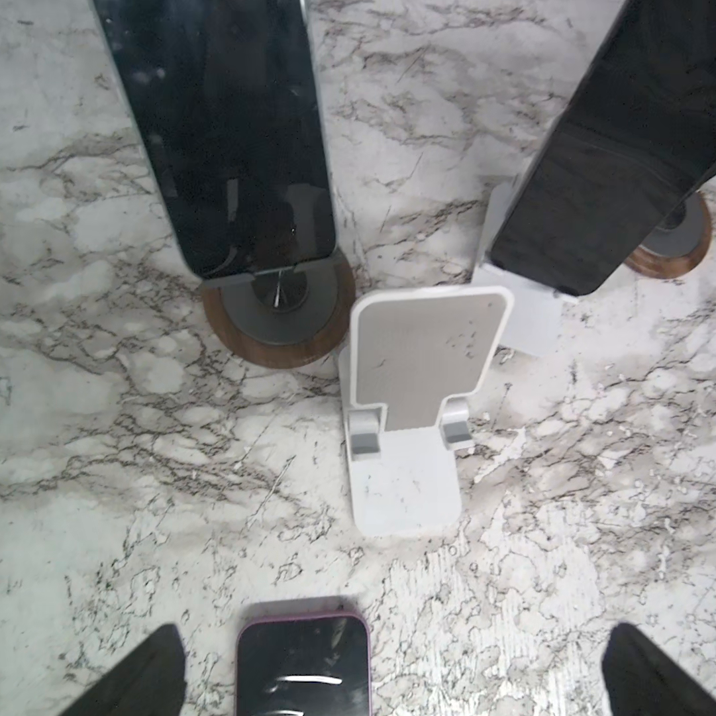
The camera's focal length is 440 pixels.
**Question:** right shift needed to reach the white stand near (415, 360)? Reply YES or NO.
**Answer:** YES

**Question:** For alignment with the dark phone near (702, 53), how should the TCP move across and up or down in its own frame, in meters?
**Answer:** Right: 0.120 meters, up: 0.121 meters

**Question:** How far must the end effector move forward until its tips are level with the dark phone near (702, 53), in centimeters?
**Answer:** 14.3 centimeters

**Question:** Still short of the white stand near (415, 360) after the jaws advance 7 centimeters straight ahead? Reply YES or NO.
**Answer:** YES

